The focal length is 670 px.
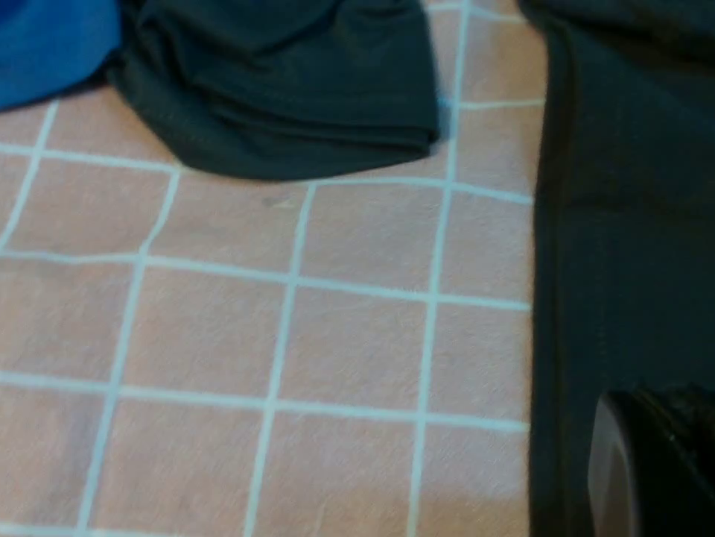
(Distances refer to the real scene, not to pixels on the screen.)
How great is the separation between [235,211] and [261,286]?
0.028 m

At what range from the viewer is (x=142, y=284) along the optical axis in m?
0.222

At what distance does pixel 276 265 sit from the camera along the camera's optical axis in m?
0.226

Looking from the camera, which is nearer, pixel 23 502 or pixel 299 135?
pixel 23 502

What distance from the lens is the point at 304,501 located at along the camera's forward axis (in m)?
0.201

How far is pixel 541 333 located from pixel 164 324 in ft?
0.399

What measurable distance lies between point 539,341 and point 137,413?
0.128 metres

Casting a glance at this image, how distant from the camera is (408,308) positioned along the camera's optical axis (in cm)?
22.2

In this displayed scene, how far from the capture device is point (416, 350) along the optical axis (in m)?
0.217

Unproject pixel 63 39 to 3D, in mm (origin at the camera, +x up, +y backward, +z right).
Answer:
(76, -233, -97)

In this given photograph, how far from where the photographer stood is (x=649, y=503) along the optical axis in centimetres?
8.4

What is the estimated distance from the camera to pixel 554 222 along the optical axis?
23.0cm

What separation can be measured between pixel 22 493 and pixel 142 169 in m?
0.107

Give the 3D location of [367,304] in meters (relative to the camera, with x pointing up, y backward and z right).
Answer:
(-0.012, -0.222, 0.003)

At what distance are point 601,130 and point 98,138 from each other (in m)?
0.174

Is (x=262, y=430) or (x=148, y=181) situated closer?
(x=262, y=430)

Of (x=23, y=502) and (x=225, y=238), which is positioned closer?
(x=23, y=502)

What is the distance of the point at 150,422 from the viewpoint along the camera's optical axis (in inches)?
8.20

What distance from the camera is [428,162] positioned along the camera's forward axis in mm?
239

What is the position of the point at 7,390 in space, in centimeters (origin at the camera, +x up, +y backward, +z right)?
(-3.7, -21.1, -10.4)

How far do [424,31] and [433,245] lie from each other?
0.277ft
